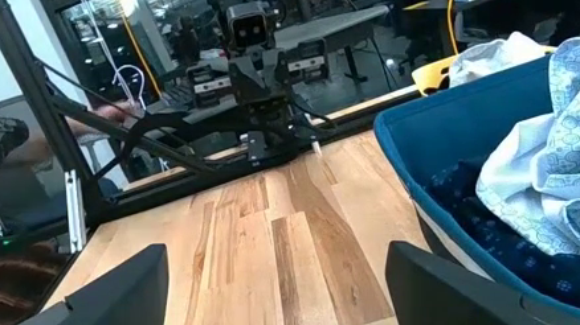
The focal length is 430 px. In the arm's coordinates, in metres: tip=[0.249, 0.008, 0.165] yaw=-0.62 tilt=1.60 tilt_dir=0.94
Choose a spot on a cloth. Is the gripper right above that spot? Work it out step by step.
Cloth: pixel (570, 176)
Spot straight below the gripper: below the picture
Gap right in the picture ≈ 0.144 m
Gap up in the picture ≈ 0.116 m
Picture right, in the arm's axes = (cos(yaw), sin(yaw)) = (cos(-0.62), sin(-0.62)) = (0.814, -0.581)
Picture up, in the arm's axes = (-sin(yaw), cos(yaw)) = (0.581, 0.814)
Move = gap right × picture right + gap up × picture up = 0.144 × (0.814, -0.581) + 0.116 × (0.581, 0.814) = (0.185, 0.011) m
Target = tip + move = (0.249, 0.008) + (0.185, 0.011) = (0.434, 0.019) m
Distance to move = √(0.185² + 0.011²) = 0.185 m
Lined up (within 0.02 m)? 0.185 ≥ 0.02, so no
